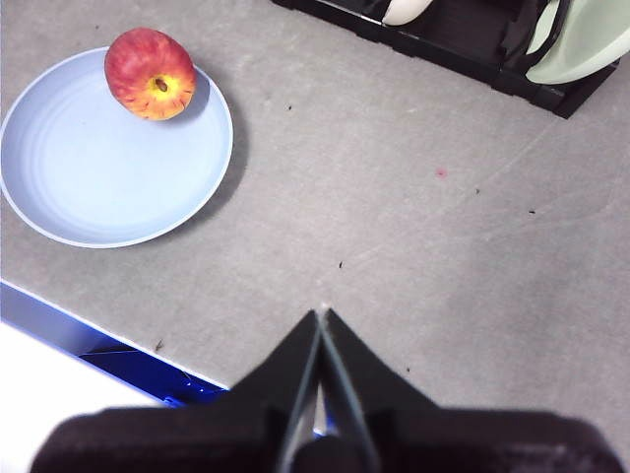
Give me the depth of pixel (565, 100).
43.6cm.
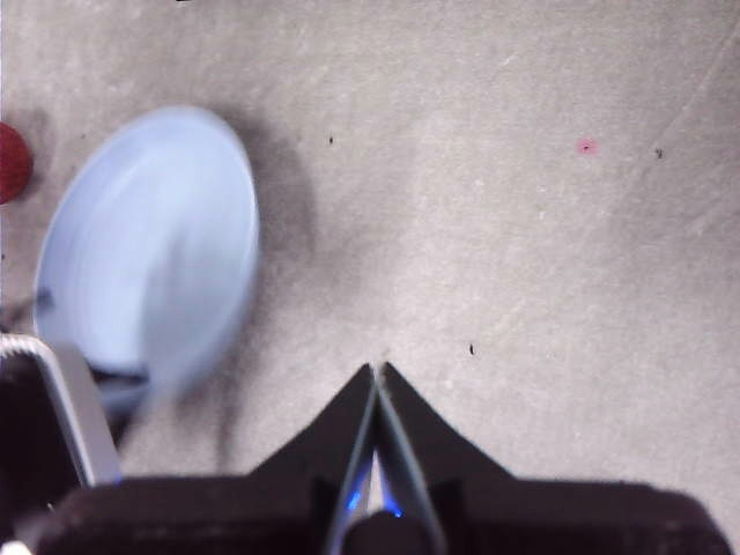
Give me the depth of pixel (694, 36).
28.7cm.
